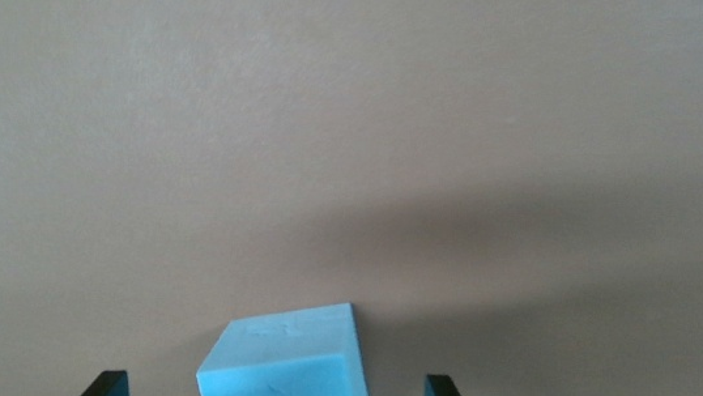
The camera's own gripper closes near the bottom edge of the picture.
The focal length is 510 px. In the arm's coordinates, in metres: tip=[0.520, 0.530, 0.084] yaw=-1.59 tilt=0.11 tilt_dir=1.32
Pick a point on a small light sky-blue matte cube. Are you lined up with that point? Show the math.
Small light sky-blue matte cube: at (280, 378)
Spot straight below the gripper: (291, 355)
Offset right in the image ≈ -0.004 m
Offset up in the image ≈ -0.007 m
Image right, in the arm's axes = (cos(yaw), sin(yaw)) = (cos(-1.59), sin(-1.59)) = (-0.019, -1.000)
Image up, in the arm's axes = (-sin(yaw), cos(yaw)) = (1.000, -0.019)
Move = offset right · image right + offset up · image up = -0.004 · (-0.019, -1.000) + (-0.007) · (1.000, -0.019) = (-0.007, 0.004) m
Target = tip + move = (0.520, 0.530) + (-0.007, 0.004) = (0.513, 0.534) m
Distance to move = √((-0.007)² + 0.004²) = 0.008 m
Lined up (within 0.02 m)? 0.008 < 0.02, so yes
